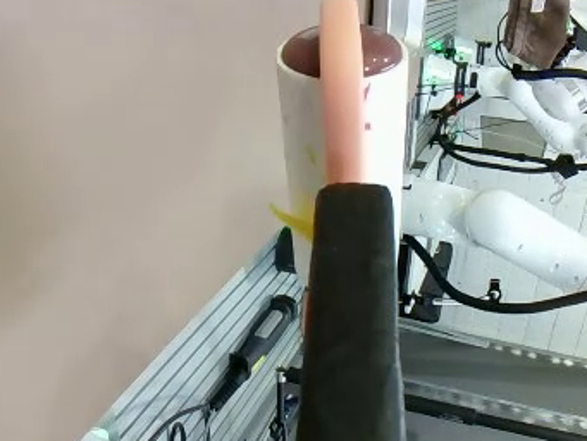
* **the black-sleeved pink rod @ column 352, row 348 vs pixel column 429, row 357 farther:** pixel column 429, row 357
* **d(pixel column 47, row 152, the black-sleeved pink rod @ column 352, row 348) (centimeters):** 24
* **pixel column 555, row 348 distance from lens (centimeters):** 423
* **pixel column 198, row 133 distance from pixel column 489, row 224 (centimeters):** 74
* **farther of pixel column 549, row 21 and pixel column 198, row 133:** pixel column 549, row 21
